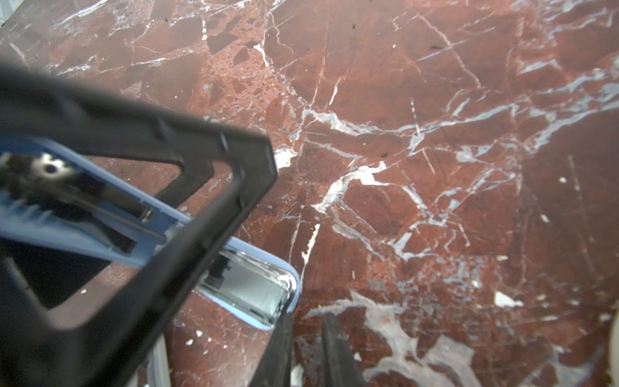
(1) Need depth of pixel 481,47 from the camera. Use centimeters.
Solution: 12.9
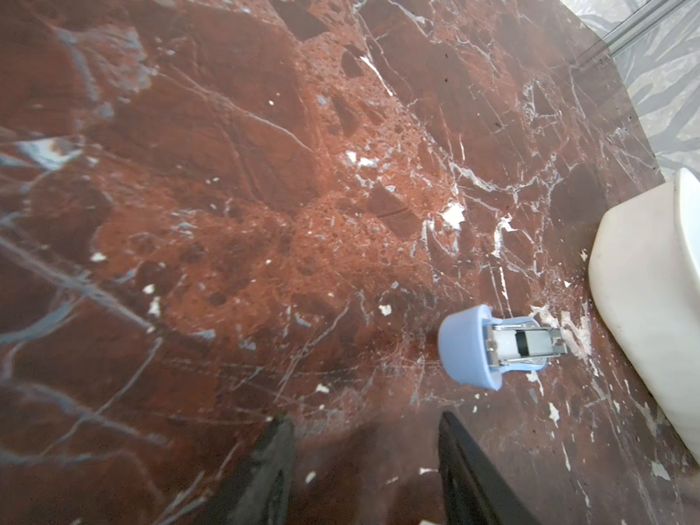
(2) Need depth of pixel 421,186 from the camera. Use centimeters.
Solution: 16.8
